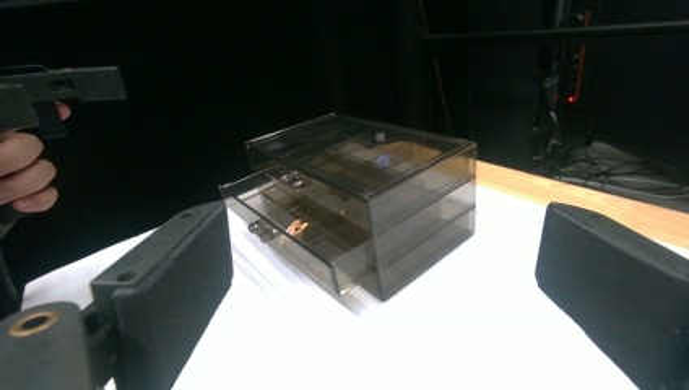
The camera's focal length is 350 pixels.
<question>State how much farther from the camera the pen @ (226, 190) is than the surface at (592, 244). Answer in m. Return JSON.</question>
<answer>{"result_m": null}</answer>
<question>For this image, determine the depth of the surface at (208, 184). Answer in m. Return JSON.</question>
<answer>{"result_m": 1.108}</answer>
